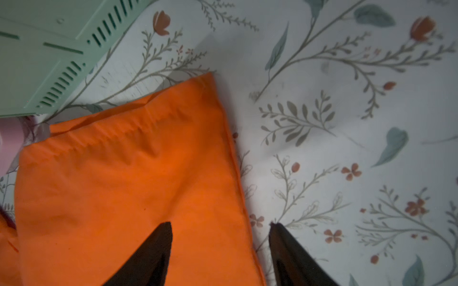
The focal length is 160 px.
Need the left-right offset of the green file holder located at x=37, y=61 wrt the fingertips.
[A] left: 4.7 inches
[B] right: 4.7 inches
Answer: A
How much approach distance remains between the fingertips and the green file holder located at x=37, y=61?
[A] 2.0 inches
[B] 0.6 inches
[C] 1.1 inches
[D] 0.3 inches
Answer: A
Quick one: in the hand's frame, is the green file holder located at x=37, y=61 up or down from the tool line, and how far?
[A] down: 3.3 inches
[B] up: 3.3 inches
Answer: B
